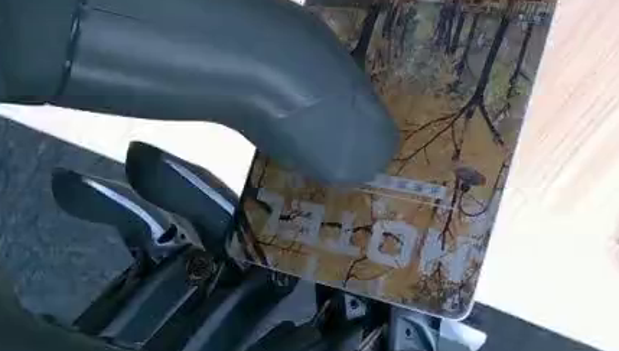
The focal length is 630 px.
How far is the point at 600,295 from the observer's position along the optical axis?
1.347ft

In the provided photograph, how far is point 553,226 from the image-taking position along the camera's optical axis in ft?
1.162

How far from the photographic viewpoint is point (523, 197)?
1.093ft

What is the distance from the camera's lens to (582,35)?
0.945 ft

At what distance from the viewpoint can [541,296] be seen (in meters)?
0.389

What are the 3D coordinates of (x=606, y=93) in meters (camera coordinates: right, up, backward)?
(0.153, 0.043, -0.312)

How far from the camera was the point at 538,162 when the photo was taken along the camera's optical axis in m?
0.323

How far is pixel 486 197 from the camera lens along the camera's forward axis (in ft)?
0.363

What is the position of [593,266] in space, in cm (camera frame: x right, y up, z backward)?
(18.8, -5.9, -39.0)

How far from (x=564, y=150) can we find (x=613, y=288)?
14.8 cm

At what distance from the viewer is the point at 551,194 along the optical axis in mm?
339

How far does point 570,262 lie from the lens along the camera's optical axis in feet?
1.241

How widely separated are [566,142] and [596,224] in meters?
0.078

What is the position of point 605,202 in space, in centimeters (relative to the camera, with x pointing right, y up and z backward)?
(17.8, -1.6, -35.8)
